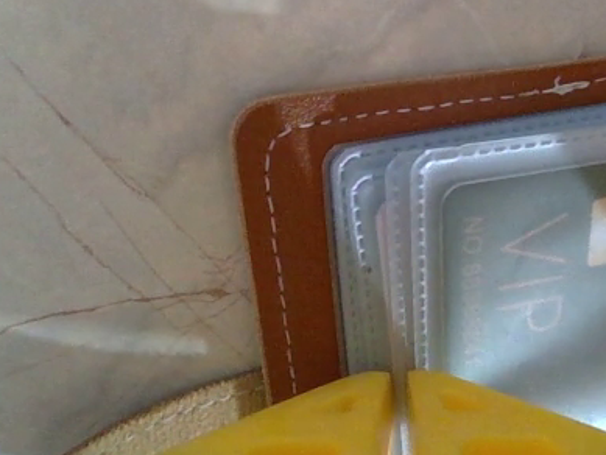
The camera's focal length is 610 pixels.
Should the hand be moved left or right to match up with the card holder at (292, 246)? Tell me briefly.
Compared with the jaws, the card holder at (292, 246) is off to the left.

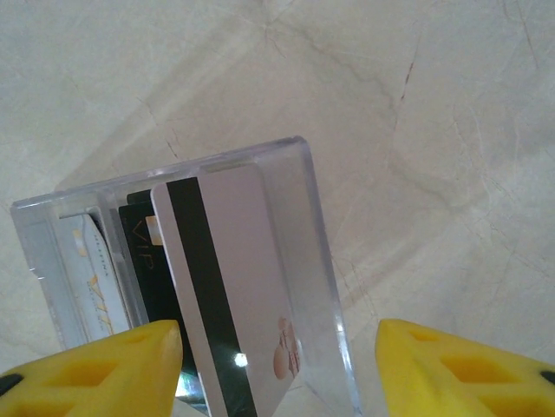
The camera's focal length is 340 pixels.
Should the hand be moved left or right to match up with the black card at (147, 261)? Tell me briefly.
Compared with the jaws, the black card at (147, 261) is off to the left.

